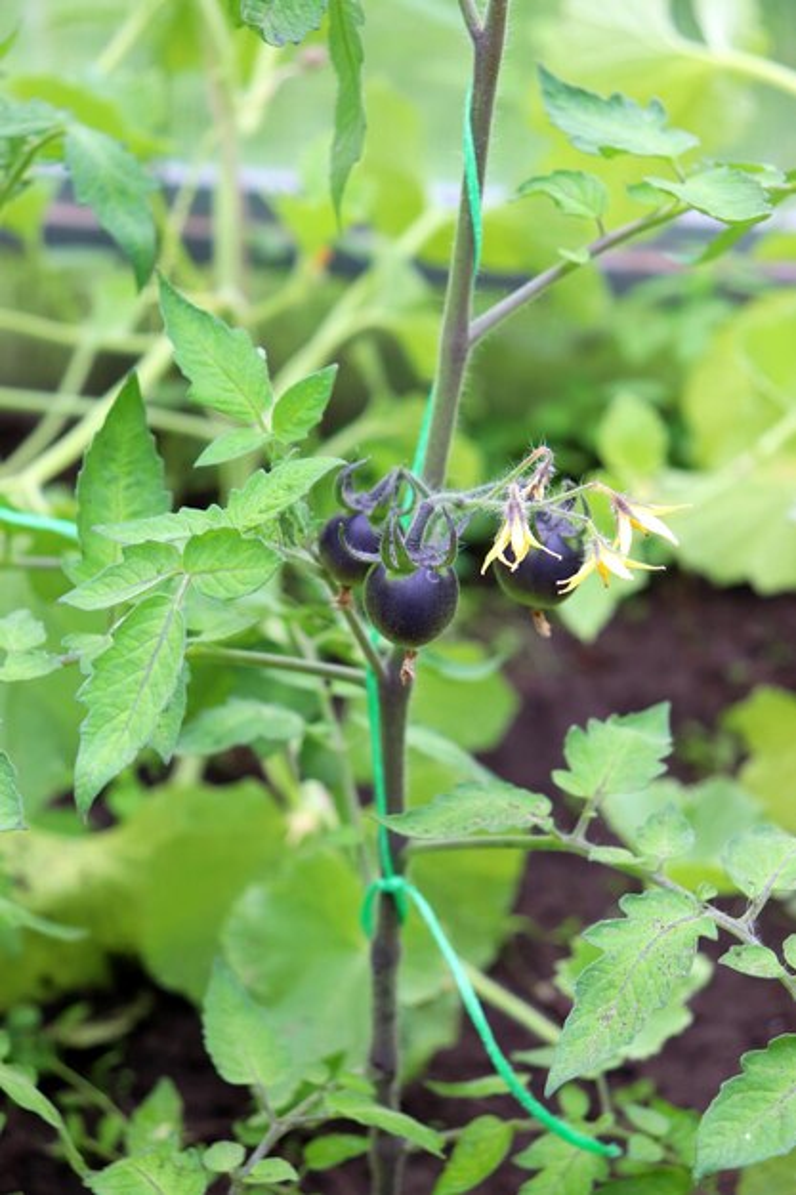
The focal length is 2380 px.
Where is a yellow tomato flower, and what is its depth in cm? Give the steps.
Position in the image: (604, 566)
Endpoints: (558, 583), (661, 566)
Span in pixels = sqrt((661 - 558)^2 + (583 - 566)^2) = 104 px
True span ≈ 2.9 cm
Depth = focal length * true span / span in pixels = 2380 * 2.9 / 104 = 66.4 cm
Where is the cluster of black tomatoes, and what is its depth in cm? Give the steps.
Position in the image: (430, 564)
Endpoints: (319, 554), (575, 571)
Span in pixels = sqrt((575 - 319)^2 + (571 - 554)^2) = 257 px
True span ≈ 7.4 cm
Depth = focal length * true span / span in pixels = 2380 * 7.4 / 257 = 68.5 cm
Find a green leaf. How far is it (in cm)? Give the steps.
Position in the image: (239, 508)
Endpoints: (119, 543), (342, 462)
Span in pixels = sqrt((342 - 119)^2 + (543 - 462)^2) = 237 px
True span ≈ 6.7 cm
Depth = focal length * true span / span in pixels = 2380 * 6.7 / 237 = 67.3 cm
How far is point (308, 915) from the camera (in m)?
1.004
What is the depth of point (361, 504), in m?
0.713
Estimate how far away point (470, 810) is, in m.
0.730
